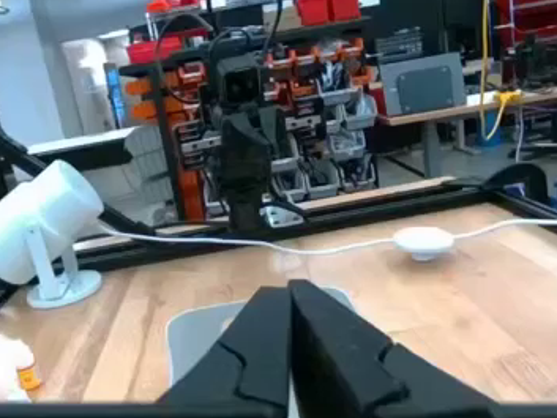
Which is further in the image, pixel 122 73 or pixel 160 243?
pixel 122 73

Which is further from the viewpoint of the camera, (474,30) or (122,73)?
(474,30)

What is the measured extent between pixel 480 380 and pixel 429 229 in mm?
256

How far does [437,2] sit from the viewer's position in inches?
147.94

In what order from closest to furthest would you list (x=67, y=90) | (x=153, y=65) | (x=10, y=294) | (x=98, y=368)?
(x=98, y=368) → (x=10, y=294) → (x=153, y=65) → (x=67, y=90)

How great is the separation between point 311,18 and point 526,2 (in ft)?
7.452

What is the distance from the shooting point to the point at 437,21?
12.436 feet

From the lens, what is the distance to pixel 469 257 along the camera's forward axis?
1.998 ft

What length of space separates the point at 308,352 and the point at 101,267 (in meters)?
0.722

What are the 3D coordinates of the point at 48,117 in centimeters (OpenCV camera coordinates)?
(-210.3, -83.4, 451.8)

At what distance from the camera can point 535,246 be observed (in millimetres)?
610

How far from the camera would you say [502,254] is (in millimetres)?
600

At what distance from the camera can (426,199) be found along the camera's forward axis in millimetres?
797

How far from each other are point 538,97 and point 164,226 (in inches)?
77.01

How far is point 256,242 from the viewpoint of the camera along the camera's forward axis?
0.753 m

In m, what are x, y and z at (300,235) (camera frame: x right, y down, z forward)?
(0.031, 0.040, 0.767)

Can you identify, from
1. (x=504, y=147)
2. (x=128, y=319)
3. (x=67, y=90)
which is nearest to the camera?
(x=128, y=319)

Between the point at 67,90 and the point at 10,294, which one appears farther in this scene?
the point at 67,90

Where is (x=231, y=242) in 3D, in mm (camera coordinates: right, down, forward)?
(-69, 47, 733)

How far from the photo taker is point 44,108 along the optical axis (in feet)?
14.783

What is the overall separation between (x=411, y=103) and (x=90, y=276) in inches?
72.07

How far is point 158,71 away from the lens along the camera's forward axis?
226.6cm

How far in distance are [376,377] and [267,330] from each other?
0.065 ft
